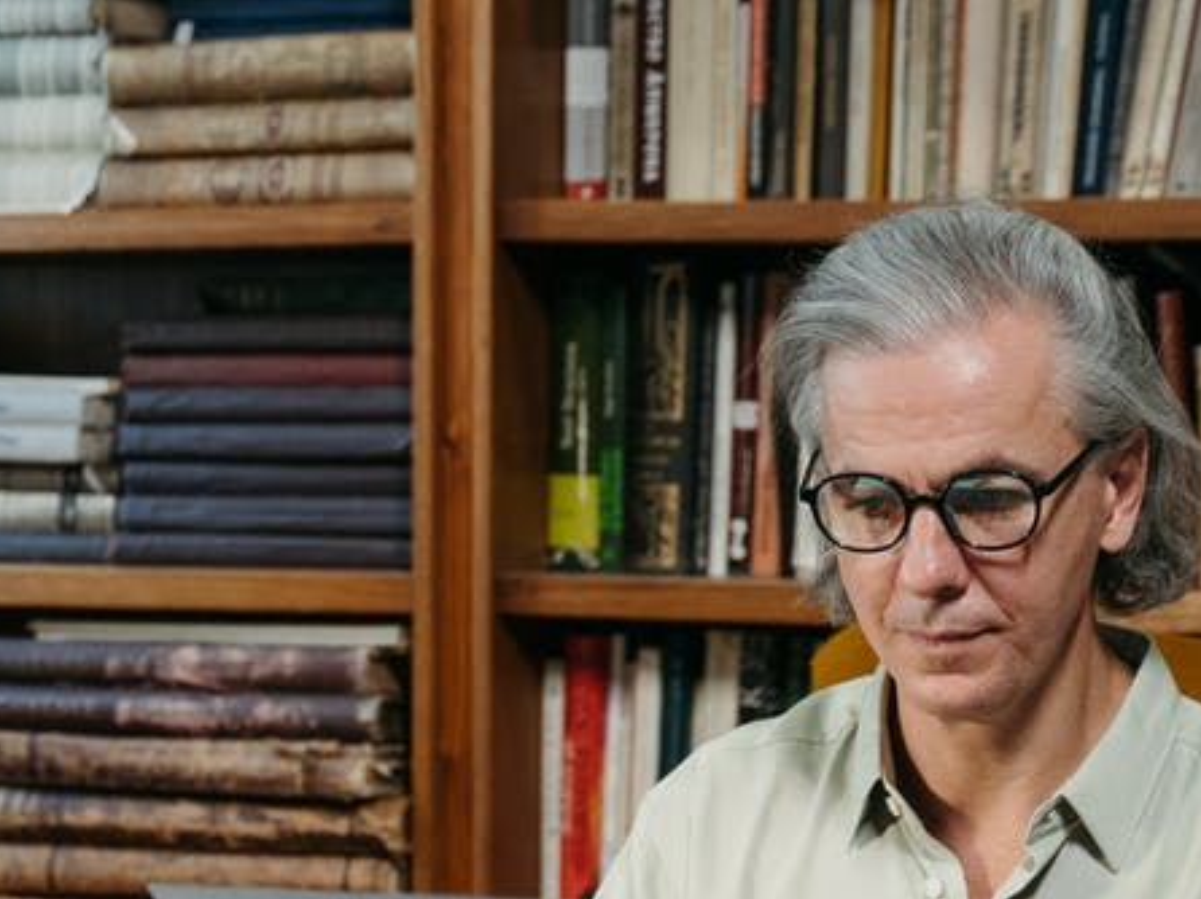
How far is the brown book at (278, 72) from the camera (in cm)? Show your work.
Edge pixels: (105, 78), (416, 61)
Physical span ≈ 26.9 cm
Span in the image = √((416 - 105)² + (78 - 61)²) = 311 px
Focal length ≈ 3270 px
Depth = focal length × physical span / span in the image = 3270 × 26.9 / 311 = 282.8 cm
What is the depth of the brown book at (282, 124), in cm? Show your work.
Edge pixels: (110, 137), (416, 122)
Physical span ≈ 26.6 cm
Span in the image = √((416 - 110)² + (137 - 122)²) = 306 px
Depth = focal length × physical span / span in the image = 3270 × 26.6 / 306 = 284.3 cm
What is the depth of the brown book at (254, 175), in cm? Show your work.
Edge pixels: (96, 187), (416, 174)
Physical span ≈ 27.8 cm
Span in the image = √((416 - 96)² + (187 - 174)²) = 320 px
Depth = focal length × physical span / span in the image = 3270 × 27.8 / 320 = 284.1 cm
